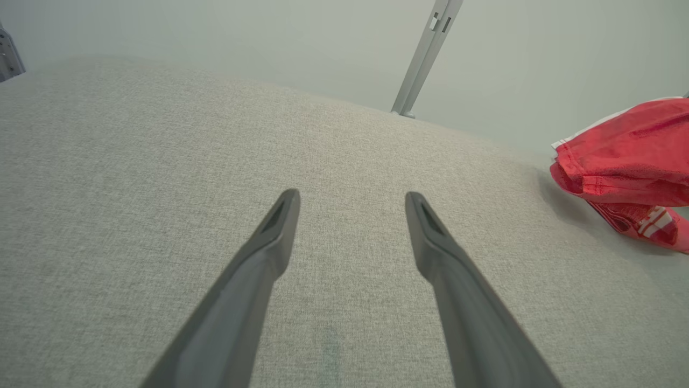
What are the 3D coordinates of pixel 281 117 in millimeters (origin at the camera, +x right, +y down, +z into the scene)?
(-72, -80, 307)

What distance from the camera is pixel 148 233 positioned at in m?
0.167

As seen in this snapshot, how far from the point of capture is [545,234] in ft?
0.907

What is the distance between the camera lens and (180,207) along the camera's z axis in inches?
7.30

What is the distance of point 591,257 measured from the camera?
273 millimetres

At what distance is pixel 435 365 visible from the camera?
160 millimetres

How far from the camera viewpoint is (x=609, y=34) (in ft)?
2.090

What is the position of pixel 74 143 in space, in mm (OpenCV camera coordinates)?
(-219, -34, 203)

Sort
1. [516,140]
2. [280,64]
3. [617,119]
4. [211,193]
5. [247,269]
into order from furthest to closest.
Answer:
[516,140] > [280,64] > [617,119] > [211,193] > [247,269]

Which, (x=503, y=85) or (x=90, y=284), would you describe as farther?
(x=503, y=85)

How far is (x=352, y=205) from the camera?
230 mm

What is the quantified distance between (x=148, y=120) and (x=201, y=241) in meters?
0.152

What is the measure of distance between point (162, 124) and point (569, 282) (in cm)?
40.9

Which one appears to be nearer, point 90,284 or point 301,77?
point 90,284

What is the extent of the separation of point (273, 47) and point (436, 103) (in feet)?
1.524

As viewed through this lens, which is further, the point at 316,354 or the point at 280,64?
the point at 280,64

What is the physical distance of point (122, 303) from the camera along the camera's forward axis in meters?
0.138

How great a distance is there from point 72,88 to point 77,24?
1.599ft

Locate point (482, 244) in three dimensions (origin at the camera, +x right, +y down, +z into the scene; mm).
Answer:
(127, 54, 238)

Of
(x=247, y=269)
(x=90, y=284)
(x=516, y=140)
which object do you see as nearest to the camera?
(x=247, y=269)

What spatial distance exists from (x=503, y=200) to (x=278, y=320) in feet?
0.905

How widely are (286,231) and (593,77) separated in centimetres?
102.5

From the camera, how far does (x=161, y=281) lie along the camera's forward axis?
15.0 cm
